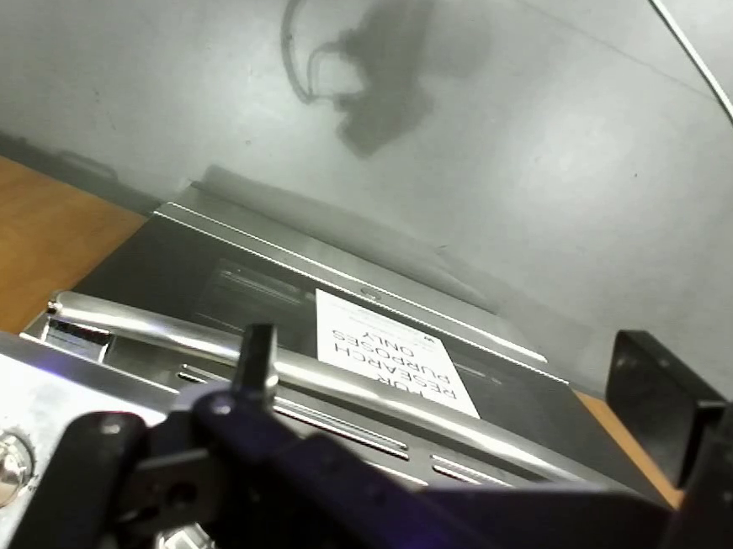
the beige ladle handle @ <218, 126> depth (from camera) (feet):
beige ladle handle not found
